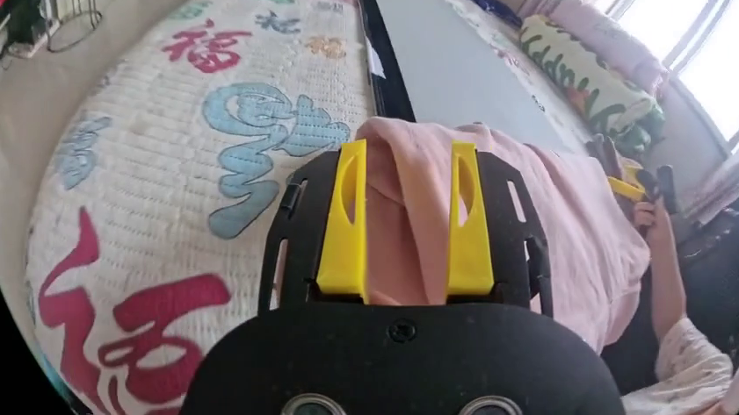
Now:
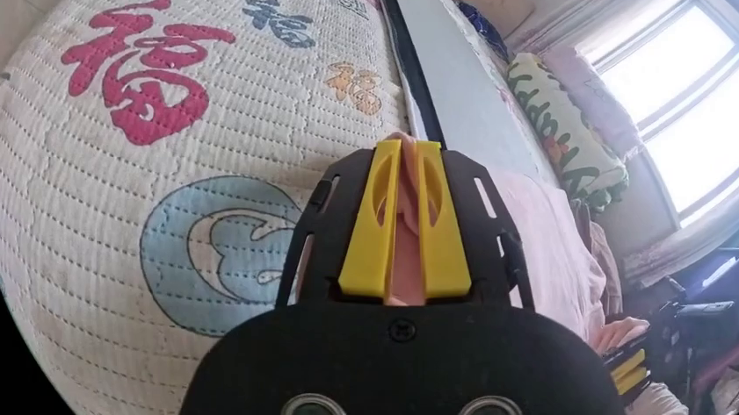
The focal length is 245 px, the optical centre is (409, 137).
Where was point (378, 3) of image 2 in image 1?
[356, 2]
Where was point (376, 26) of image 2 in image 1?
[351, 16]
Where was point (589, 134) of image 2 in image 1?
[607, 74]
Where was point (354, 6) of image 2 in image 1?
[333, 7]
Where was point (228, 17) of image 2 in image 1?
[247, 27]
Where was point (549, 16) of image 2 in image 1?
out of view
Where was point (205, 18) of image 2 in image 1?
[234, 29]
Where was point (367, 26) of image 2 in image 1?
[342, 17]
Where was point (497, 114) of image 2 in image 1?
[483, 63]
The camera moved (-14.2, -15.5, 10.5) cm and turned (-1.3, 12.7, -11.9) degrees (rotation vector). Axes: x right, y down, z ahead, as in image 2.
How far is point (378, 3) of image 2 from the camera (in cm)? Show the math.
In image 1: (356, 2)
Lens distortion: too large to triangulate
Depth by eye ≈ 52.0 cm
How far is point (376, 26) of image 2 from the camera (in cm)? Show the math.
In image 1: (351, 16)
Lens distortion: too large to triangulate
Depth by eye ≈ 42.2 cm
